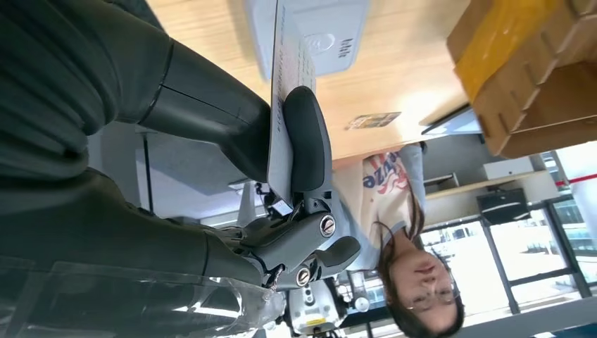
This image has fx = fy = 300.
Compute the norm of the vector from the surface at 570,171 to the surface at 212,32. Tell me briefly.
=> About 4.99 m, straight-line.
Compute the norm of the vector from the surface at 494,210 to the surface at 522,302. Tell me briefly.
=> About 2.81 m, straight-line.
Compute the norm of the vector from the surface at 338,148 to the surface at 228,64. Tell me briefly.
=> About 0.36 m, straight-line.
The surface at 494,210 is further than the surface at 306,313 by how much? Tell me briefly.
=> Just about 0.86 m.
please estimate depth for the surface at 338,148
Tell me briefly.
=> It's roughly 0.60 m from the lens.
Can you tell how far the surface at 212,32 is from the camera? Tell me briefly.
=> The surface at 212,32 sits about 0.24 m away.
